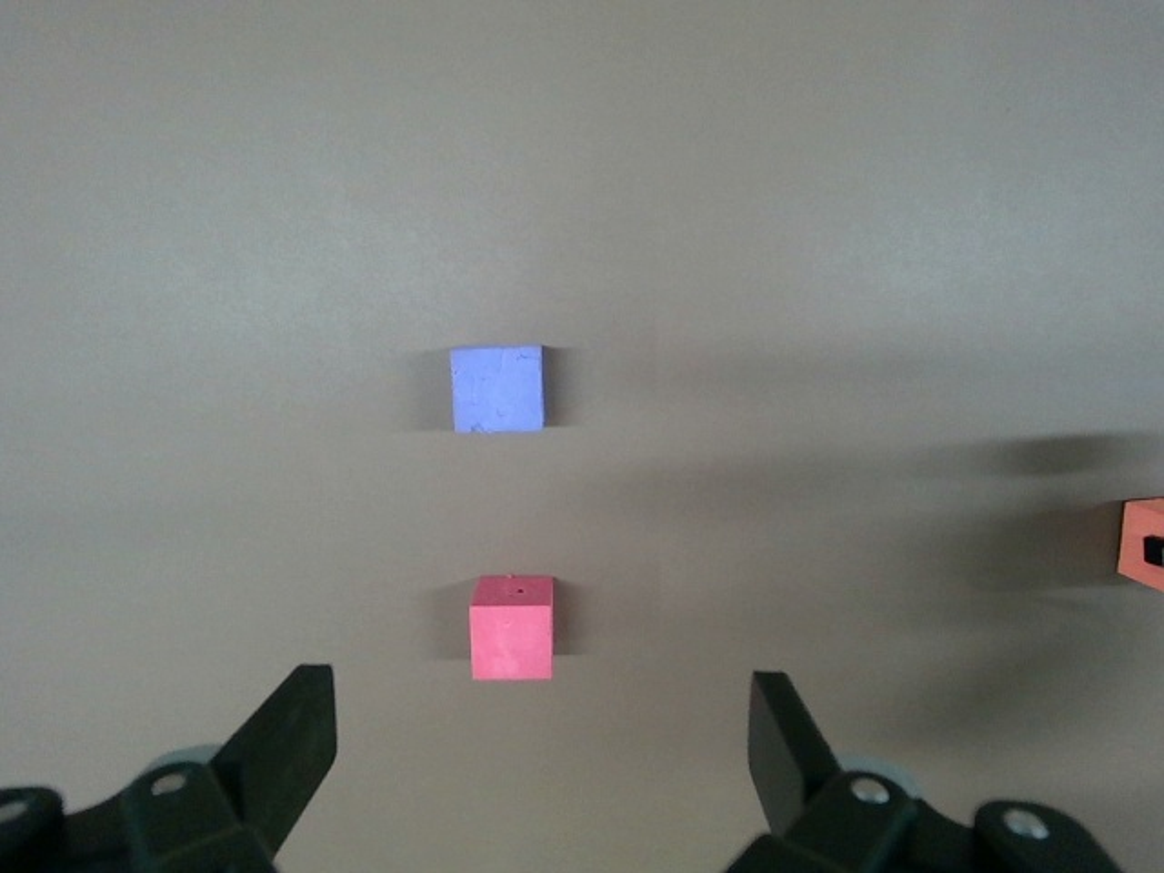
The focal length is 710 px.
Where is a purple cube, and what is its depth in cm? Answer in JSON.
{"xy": [499, 391], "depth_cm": 48.4}
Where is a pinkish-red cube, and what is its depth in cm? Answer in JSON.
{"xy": [511, 613], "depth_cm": 51.6}
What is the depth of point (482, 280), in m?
0.530
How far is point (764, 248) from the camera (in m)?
0.533
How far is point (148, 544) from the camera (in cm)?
55.8
